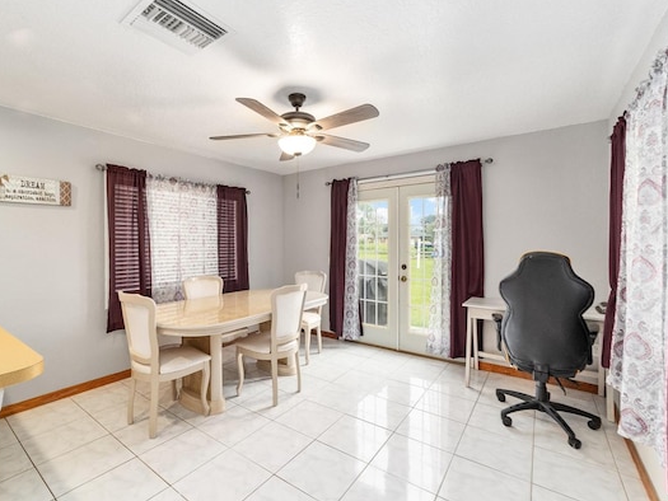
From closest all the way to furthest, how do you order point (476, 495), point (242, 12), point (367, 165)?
point (242, 12) → point (476, 495) → point (367, 165)

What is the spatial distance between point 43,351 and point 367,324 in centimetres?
339

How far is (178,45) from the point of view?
1.70 metres

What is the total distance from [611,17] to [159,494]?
3335mm

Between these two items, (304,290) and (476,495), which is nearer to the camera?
(476,495)

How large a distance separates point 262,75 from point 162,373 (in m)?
2.12

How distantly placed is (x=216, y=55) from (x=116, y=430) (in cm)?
262

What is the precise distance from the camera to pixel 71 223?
2.77 metres

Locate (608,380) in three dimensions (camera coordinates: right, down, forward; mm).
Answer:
(1582, 752, 1982)

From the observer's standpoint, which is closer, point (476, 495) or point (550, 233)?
point (476, 495)

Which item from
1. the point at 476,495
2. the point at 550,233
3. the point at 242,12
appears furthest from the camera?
the point at 550,233

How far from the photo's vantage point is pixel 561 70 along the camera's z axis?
2.11m

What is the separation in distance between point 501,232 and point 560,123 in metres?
1.10

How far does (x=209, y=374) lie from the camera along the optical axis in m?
2.48

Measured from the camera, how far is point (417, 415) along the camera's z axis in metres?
2.61

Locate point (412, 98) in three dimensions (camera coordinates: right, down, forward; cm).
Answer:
(59, -115, 245)

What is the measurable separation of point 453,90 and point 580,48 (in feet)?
2.33

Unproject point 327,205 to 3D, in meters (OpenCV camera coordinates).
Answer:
(-0.11, -0.65, 4.62)

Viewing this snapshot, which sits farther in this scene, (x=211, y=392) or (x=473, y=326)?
(x=473, y=326)

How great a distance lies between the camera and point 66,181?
2.72 meters

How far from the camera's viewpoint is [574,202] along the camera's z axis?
3.11m

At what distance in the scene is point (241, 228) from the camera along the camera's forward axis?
14.1 ft

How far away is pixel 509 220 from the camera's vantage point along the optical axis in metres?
3.42
